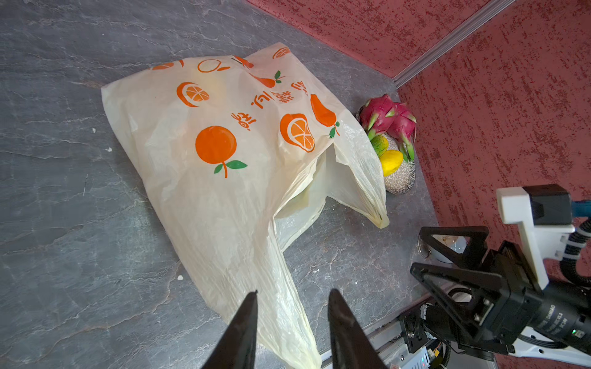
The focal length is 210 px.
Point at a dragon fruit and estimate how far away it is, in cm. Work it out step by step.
Location: (378, 112)
Endpoints: (369, 99), (386, 130)
Apparent span = sqrt((386 - 369)**2 + (130 - 99)**2) = 35 px
Real span ~ 9.0 cm
Distance = focal length * real span / apparent span = 210 * 9.0 / 35 = 54.0 cm
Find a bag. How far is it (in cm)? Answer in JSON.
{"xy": [241, 140], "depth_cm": 22.9}
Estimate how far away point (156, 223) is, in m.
0.27
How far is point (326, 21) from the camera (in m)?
0.60
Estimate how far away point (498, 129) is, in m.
0.64
